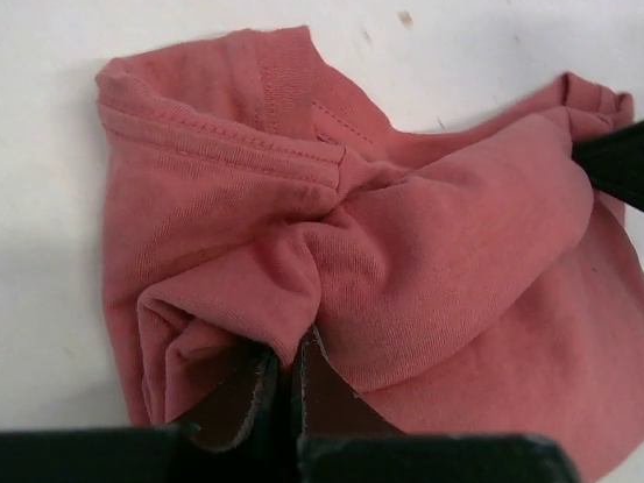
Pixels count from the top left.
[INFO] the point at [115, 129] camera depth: 128 millimetres
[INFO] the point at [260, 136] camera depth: 135 millimetres
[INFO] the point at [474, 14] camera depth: 217 millimetres
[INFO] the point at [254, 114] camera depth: 145 millimetres
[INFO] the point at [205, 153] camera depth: 131 millimetres
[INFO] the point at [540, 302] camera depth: 186 millimetres
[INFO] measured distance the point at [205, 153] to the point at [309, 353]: 64 millimetres
